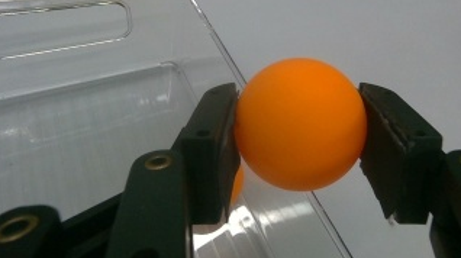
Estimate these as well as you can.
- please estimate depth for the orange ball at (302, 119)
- Depth: 74 mm.
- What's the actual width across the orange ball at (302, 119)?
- Approximately 36 mm.
